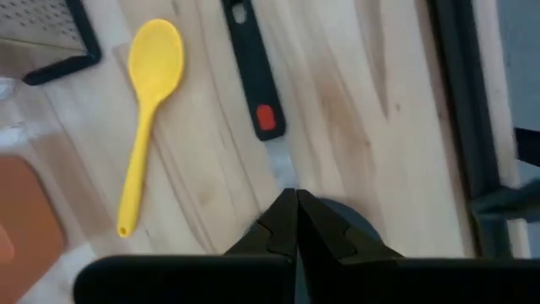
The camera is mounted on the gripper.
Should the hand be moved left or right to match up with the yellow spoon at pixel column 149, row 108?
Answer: Left for the yellow spoon at pixel column 149, row 108.
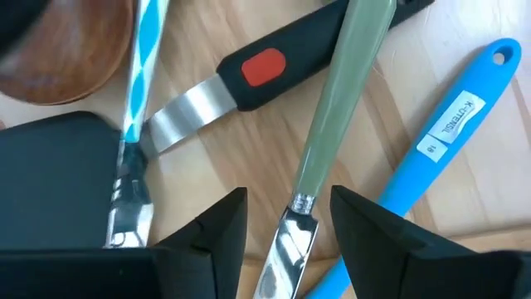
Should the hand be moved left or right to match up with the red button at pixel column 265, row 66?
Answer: Left for the red button at pixel column 265, row 66.
